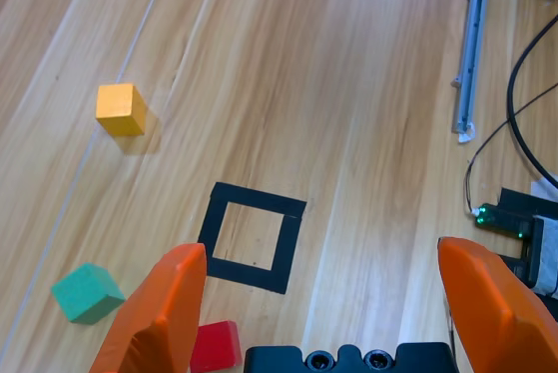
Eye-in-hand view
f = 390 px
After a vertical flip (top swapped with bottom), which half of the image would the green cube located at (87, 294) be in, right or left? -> left
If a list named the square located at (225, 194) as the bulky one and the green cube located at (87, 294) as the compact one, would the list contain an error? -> no
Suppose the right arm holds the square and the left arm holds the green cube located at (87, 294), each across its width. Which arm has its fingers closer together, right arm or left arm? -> left arm
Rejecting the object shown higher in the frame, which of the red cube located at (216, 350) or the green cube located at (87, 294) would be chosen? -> the red cube
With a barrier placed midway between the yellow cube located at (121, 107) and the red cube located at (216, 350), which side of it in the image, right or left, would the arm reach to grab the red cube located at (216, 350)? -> right
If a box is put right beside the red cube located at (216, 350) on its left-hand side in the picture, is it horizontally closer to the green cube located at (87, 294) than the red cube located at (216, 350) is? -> yes
